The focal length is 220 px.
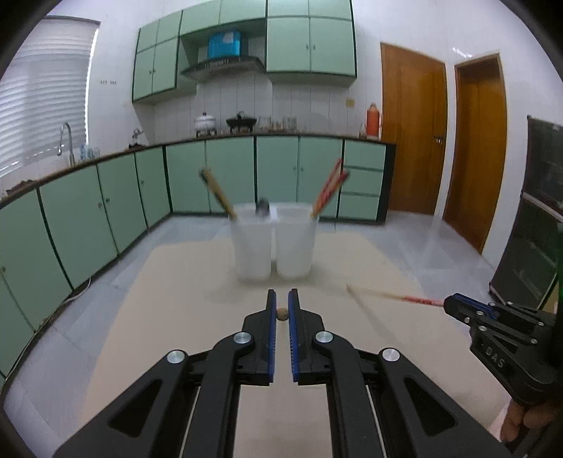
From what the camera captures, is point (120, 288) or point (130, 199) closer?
point (120, 288)

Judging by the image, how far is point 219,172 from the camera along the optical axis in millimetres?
1825

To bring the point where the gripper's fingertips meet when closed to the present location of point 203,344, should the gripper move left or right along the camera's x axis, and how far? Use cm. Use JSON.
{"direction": "left", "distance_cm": 10.9}

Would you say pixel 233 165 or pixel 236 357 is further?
pixel 233 165

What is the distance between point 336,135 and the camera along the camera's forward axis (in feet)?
5.127

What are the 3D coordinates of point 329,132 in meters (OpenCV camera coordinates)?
(0.498, -1.115, 2.021)

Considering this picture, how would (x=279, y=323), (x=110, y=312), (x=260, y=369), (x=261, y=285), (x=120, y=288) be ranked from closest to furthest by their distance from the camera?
(x=260, y=369), (x=279, y=323), (x=261, y=285), (x=110, y=312), (x=120, y=288)

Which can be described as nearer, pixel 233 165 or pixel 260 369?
pixel 260 369

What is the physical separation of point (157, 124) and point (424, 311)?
9.923ft

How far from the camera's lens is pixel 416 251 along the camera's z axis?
149.0 cm

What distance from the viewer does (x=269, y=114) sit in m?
2.003

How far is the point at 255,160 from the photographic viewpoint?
1.743m

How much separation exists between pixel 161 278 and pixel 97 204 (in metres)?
1.222

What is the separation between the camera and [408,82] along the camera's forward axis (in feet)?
5.217

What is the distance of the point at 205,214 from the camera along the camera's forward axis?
2044mm

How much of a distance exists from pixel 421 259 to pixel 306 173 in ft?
3.807

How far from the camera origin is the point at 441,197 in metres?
2.099

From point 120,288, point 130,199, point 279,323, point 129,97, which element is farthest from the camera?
point 129,97

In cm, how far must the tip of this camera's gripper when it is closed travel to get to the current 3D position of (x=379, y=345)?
22.3

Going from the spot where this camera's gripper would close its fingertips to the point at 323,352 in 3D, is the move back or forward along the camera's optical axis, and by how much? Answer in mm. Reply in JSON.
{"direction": "back", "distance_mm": 59}

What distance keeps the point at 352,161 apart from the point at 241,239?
158.3 centimetres

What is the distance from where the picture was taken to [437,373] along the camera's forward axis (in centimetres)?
19.5

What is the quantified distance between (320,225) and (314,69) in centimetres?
139.9

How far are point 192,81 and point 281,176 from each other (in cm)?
155.1

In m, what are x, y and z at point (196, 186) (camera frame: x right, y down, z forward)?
(-0.816, -0.510, 1.909)

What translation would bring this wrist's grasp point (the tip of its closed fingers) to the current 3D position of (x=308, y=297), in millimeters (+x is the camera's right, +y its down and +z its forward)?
(47, 64, 227)

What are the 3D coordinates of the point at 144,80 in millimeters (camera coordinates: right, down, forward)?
(-1475, -1701, 1478)
